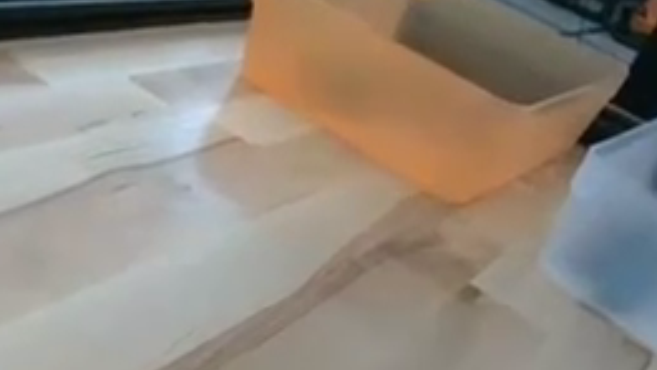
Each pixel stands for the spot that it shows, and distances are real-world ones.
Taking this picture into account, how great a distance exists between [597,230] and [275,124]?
18.2 centimetres

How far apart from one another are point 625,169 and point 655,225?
11.4 centimetres

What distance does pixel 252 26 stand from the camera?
50.8cm

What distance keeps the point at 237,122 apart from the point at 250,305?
17.3cm

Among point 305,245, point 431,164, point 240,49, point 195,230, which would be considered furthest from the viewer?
point 240,49

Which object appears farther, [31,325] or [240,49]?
[240,49]

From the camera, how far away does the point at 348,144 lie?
49.5 cm

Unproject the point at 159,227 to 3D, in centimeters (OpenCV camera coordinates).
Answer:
(-7.1, 1.8, 33.7)

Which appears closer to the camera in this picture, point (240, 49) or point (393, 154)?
point (393, 154)

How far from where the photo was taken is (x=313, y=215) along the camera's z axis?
0.40 meters

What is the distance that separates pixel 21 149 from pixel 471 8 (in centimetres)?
43.3

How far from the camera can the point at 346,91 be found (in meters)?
0.49

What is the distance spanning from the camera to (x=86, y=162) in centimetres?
36.0

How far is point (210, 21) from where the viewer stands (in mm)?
596

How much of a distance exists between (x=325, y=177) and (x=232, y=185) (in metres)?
0.07

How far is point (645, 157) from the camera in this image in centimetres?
55.8

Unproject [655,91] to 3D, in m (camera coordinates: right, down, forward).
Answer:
(0.390, -0.108, 1.068)

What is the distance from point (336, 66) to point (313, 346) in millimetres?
220

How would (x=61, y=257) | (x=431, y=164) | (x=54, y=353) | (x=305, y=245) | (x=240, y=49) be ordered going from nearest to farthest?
(x=54, y=353) → (x=61, y=257) → (x=305, y=245) → (x=431, y=164) → (x=240, y=49)

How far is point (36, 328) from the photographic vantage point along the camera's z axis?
255mm

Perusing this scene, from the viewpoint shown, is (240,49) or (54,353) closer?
(54,353)

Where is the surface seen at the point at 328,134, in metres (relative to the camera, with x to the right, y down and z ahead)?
(-0.002, -0.029, 0.499)

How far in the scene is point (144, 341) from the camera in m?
0.27
